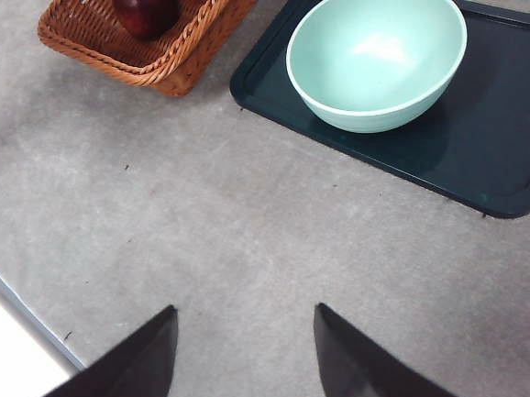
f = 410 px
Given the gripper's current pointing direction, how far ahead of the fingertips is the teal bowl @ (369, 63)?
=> 26.5 centimeters
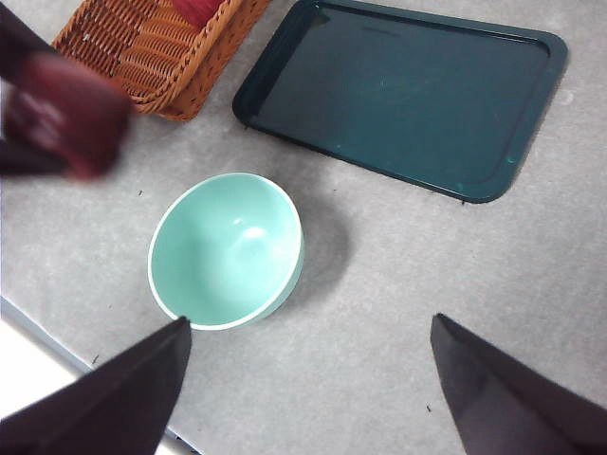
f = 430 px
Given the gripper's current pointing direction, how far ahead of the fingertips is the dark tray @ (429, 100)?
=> 27.6 centimeters
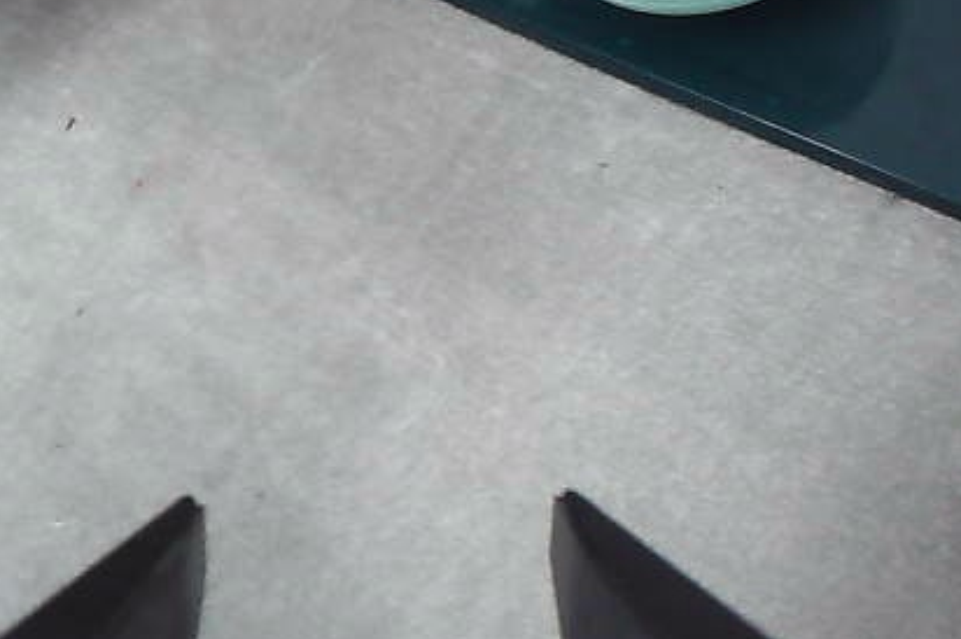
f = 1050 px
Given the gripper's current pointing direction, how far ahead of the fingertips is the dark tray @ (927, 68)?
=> 19.2 centimeters
